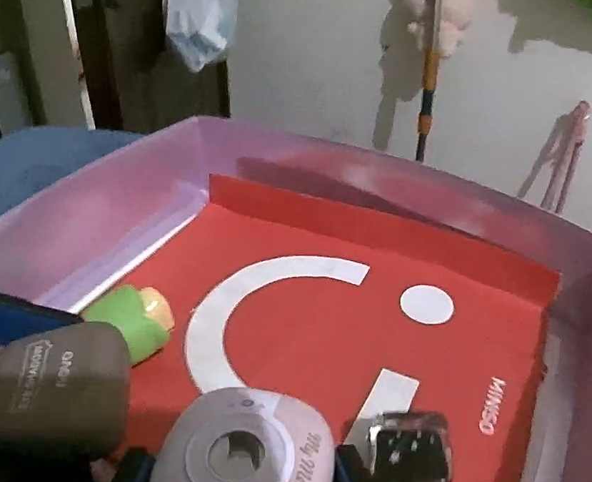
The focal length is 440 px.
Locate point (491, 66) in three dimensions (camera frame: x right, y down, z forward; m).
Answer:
(0.502, -0.470, 0.990)

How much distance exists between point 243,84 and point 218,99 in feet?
0.33

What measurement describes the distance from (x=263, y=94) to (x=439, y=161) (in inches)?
23.57

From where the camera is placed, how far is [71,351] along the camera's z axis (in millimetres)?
116

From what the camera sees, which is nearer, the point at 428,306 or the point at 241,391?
the point at 241,391

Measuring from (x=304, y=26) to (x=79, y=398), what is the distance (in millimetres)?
1303

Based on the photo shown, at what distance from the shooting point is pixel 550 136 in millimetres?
982

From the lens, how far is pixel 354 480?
9.1 centimetres

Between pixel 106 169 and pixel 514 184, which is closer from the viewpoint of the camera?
pixel 106 169

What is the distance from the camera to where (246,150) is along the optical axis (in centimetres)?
32.0

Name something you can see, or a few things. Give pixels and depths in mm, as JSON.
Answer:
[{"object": "lilac round case", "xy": [239, 479], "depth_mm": 91}, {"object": "red liner", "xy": [453, 350], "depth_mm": 223}]

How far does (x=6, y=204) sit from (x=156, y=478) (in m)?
0.39

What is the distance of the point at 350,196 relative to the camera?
0.29 metres

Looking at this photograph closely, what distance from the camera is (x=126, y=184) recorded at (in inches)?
11.30

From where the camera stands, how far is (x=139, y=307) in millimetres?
199

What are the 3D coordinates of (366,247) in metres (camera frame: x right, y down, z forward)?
(0.047, 0.004, 0.292)

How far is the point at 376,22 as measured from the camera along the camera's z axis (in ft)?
3.58

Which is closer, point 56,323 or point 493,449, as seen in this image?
point 56,323
